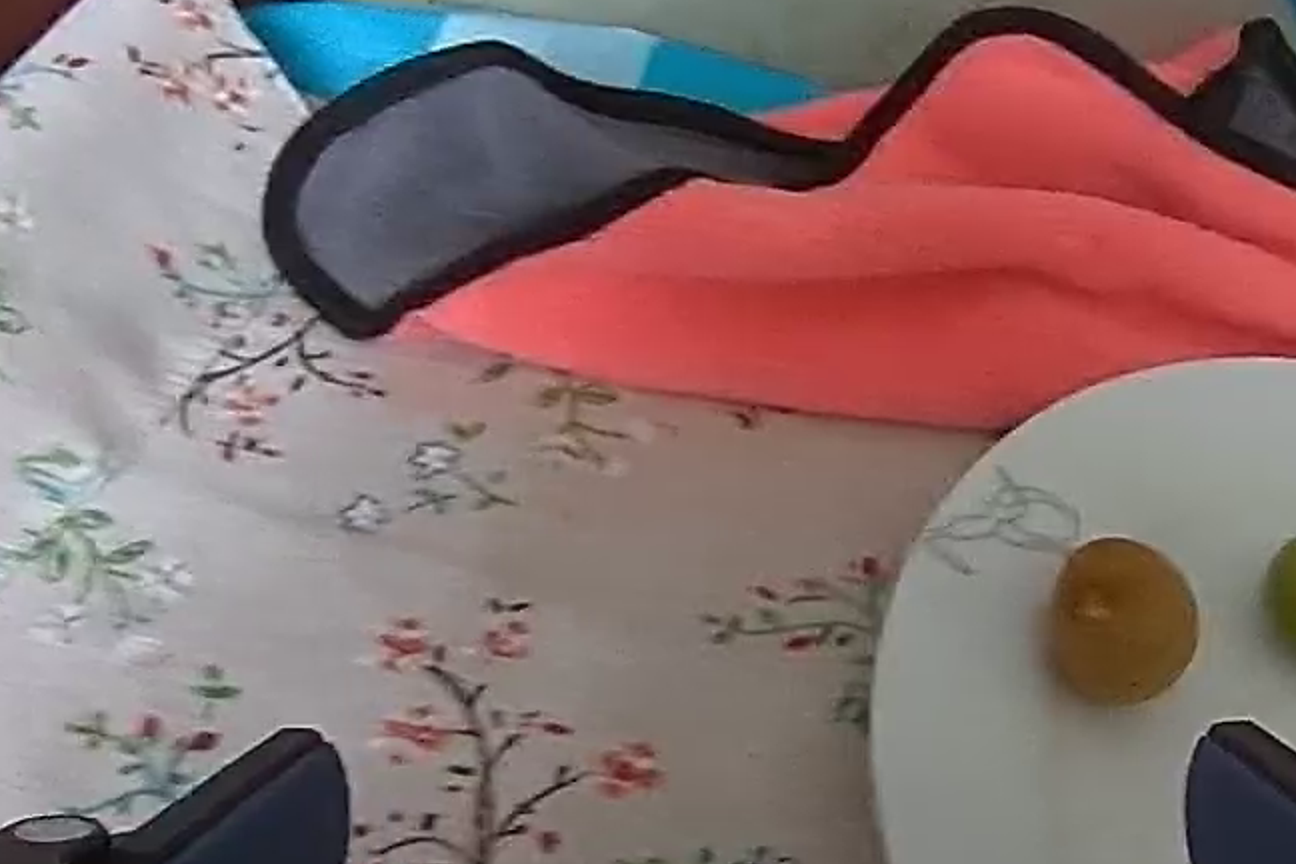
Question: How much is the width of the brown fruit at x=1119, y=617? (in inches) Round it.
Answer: About 1 inch.

